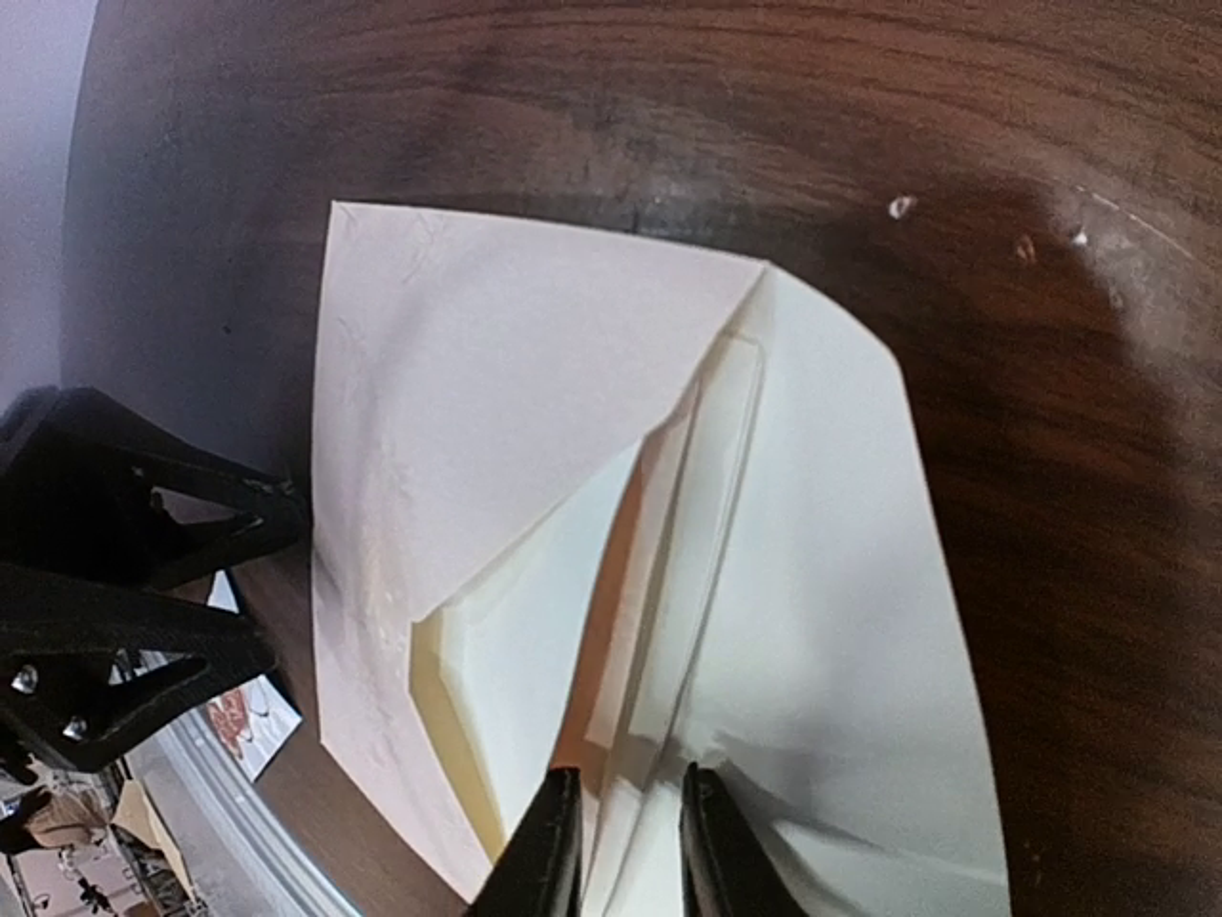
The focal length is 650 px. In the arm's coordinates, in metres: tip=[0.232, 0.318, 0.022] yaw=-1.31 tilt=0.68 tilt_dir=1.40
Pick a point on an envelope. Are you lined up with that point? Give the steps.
Envelope: at (625, 535)
Spot straight below the gripper: (660, 776)
Gap right in the image ≈ -0.007 m
Gap up in the image ≈ 0.041 m
Image right, in the arm's axes = (cos(yaw), sin(yaw)) = (cos(-1.31), sin(-1.31)) = (0.258, -0.966)
Image up, in the arm's axes = (-sin(yaw), cos(yaw)) = (0.966, 0.258)
Move = gap right × image right + gap up × image up = -0.007 × (0.258, -0.966) + 0.041 × (0.966, 0.258) = (0.038, 0.017) m
Target = tip + move = (0.232, 0.318) + (0.038, 0.017) = (0.270, 0.335) m
Distance to move = √(0.038² + 0.017²) = 0.042 m
Lined up (within 0.02 m)? 0.042 ≥ 0.02, so no
